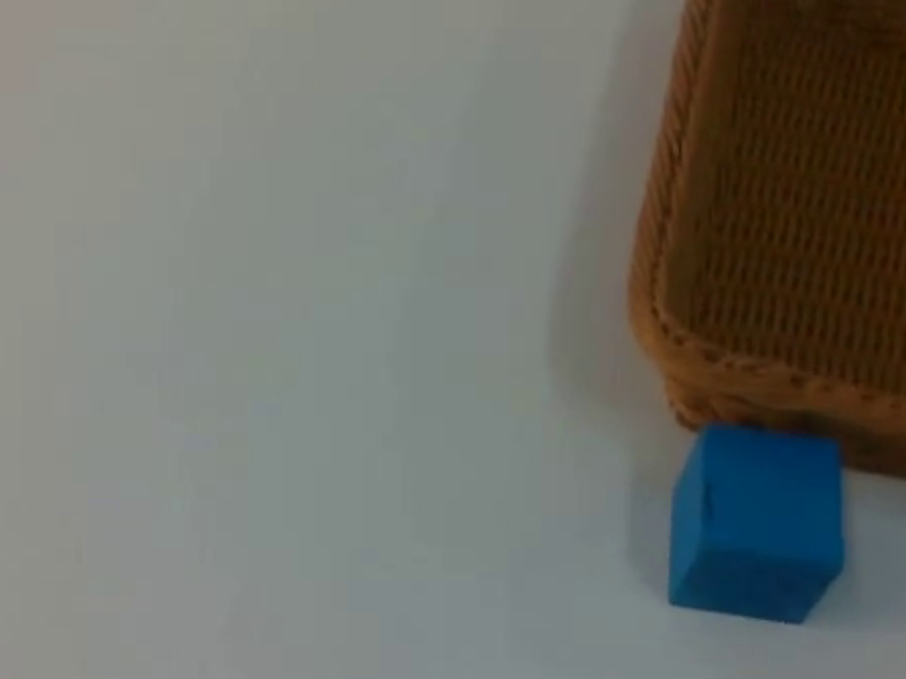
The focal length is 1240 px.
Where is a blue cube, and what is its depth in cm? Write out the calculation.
Pixel: (757, 536)
Endpoints: (745, 614), (772, 432)
Size in pixels = sqrt((772 - 745)^2 + (614 - 432)^2) = 184 px
Real size: about 6.6 cm
Depth = focal length * real size / size in pixels = 1240 * 6.6 / 184 = 44.5 cm
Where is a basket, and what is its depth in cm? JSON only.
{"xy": [864, 248], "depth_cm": 53.9}
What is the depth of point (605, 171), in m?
0.565
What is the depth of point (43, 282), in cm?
51.0
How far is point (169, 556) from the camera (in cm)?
45.2
